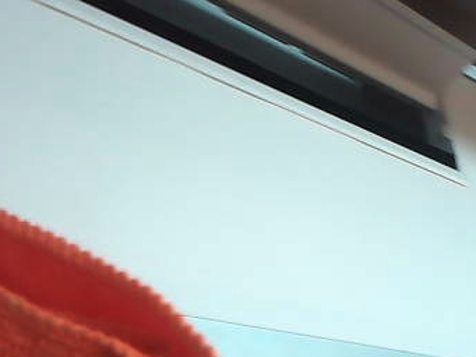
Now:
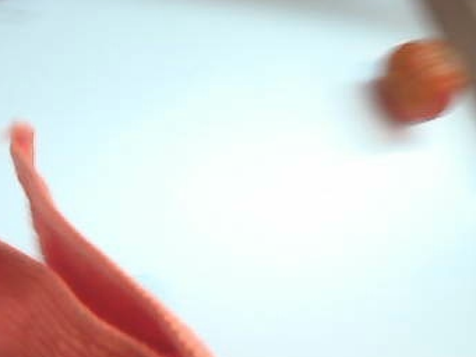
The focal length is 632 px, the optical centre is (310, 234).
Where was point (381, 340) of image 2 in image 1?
out of view
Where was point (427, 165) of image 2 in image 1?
out of view
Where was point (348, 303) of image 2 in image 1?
out of view
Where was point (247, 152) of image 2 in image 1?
out of view
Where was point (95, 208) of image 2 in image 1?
out of view
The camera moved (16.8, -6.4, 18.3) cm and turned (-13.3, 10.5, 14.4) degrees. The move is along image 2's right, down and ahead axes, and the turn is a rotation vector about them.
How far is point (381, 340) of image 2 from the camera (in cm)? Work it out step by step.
In image 1: out of view, so can't triangulate
Depth by eye ≈ 45.9 cm
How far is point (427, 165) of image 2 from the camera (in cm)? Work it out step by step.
In image 1: out of view, so can't triangulate
Depth by eye ≈ 62.4 cm
